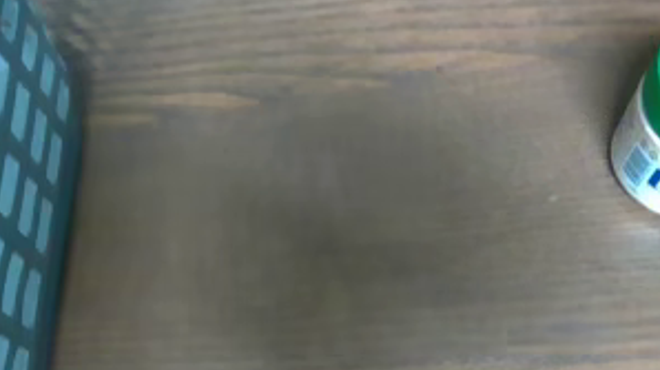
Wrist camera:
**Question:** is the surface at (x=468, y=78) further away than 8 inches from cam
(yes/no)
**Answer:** Yes

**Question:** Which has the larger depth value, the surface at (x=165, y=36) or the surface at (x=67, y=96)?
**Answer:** surface at (x=165, y=36)

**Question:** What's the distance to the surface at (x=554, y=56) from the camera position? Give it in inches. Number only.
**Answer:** 16.0

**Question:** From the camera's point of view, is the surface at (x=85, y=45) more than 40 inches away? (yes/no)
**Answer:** No

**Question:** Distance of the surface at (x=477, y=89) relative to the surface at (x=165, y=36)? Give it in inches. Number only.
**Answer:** 7.5

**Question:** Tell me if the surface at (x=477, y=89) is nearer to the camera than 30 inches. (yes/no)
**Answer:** Yes

